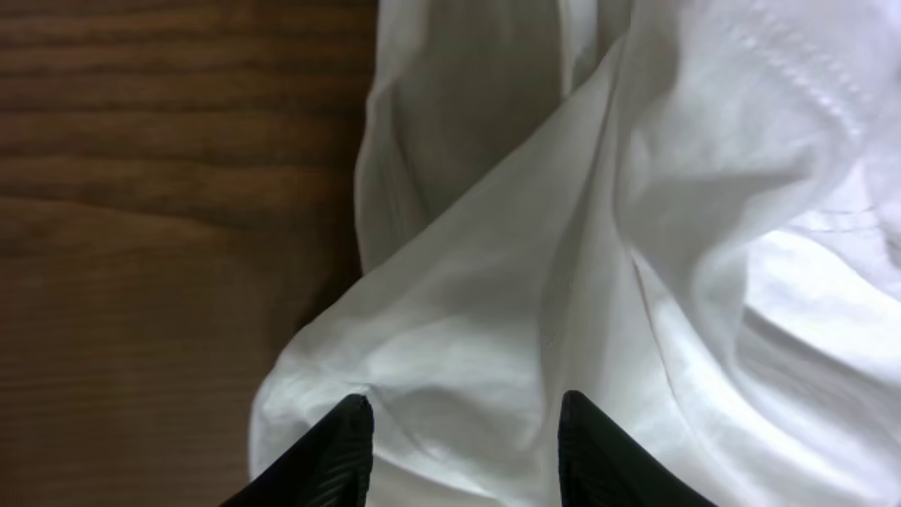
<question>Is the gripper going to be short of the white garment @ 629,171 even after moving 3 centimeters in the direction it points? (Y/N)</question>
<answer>Y.</answer>
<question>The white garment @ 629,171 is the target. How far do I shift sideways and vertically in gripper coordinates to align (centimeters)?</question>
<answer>Right 5.0 centimeters and up 3.7 centimeters.</answer>
